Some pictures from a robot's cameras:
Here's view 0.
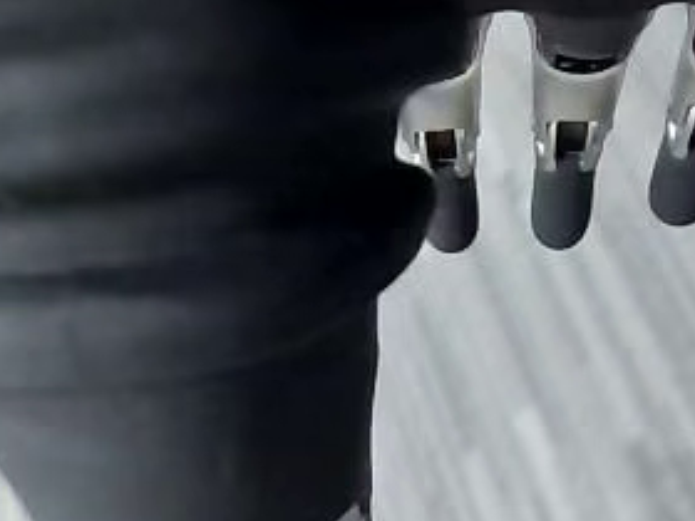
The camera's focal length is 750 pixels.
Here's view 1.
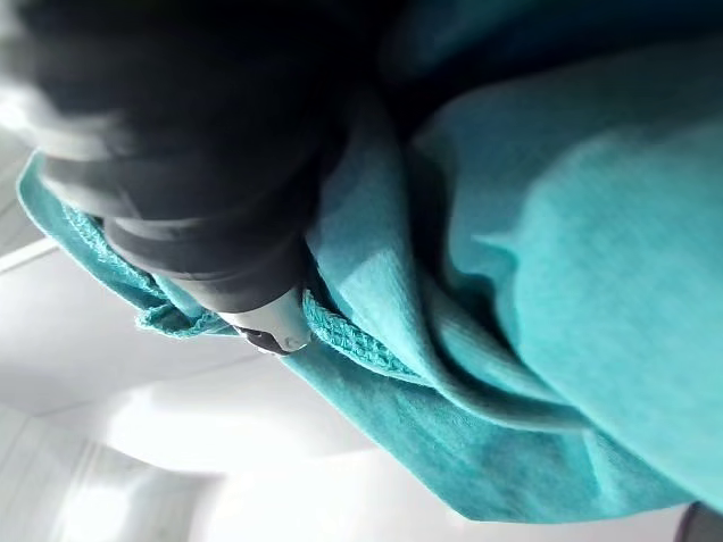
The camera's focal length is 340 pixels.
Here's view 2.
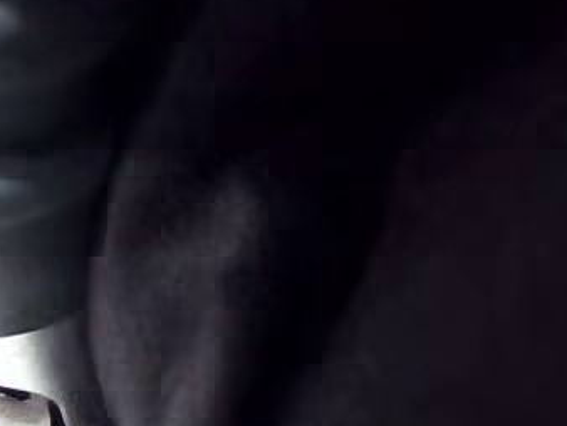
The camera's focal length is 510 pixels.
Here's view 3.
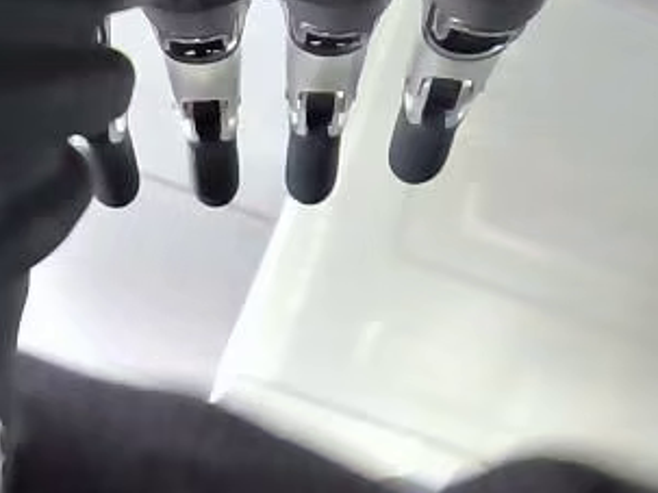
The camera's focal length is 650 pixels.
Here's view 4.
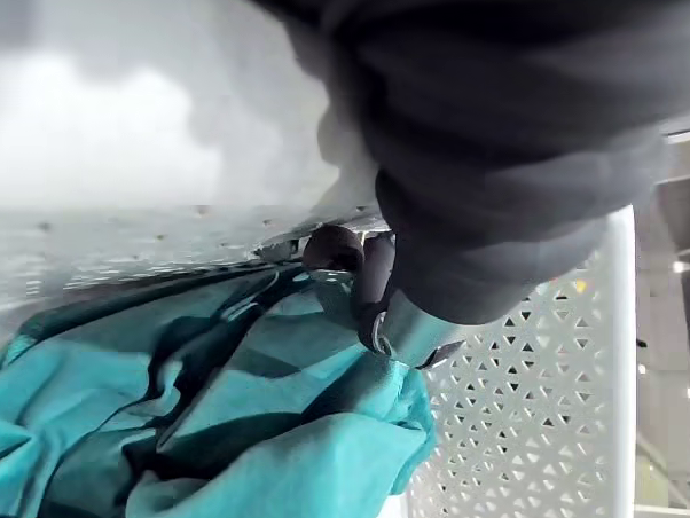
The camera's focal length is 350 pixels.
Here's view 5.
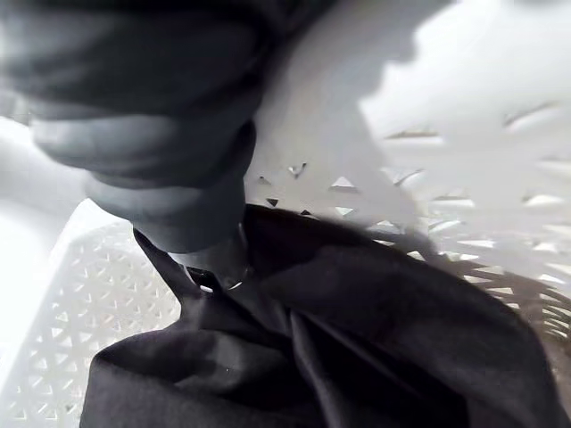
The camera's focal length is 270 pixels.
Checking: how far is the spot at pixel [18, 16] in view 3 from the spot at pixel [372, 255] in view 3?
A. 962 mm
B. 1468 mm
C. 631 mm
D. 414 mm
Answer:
D.
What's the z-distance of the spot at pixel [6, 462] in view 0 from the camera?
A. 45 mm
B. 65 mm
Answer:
B.
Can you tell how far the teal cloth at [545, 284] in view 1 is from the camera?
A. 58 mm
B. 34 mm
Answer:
A.
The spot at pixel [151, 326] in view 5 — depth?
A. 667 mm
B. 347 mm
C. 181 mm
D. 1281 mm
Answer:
C.
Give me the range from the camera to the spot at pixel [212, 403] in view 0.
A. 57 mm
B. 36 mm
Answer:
A.
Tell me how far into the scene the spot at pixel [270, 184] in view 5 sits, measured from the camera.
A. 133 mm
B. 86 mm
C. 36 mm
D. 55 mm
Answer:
B.
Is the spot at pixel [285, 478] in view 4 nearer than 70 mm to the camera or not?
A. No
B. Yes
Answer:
A.
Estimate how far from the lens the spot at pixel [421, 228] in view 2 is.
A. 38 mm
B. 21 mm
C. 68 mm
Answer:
C.
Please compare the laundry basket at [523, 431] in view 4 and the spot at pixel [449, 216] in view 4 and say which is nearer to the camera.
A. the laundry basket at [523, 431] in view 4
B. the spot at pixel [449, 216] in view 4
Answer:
B.
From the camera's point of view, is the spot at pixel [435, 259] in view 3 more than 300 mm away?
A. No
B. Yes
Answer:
B.
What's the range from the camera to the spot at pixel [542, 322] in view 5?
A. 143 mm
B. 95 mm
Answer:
B.
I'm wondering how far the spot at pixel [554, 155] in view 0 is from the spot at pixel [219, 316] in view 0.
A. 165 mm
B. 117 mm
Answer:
B.
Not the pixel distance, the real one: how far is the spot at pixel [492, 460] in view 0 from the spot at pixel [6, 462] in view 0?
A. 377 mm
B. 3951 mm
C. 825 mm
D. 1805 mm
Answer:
C.
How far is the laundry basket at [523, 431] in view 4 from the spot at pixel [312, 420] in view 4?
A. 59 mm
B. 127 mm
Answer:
B.
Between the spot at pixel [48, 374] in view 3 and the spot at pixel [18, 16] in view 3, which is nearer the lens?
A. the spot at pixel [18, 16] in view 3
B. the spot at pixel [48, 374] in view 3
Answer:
A.
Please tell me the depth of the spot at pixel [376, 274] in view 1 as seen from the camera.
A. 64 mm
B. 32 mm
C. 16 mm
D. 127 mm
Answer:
A.
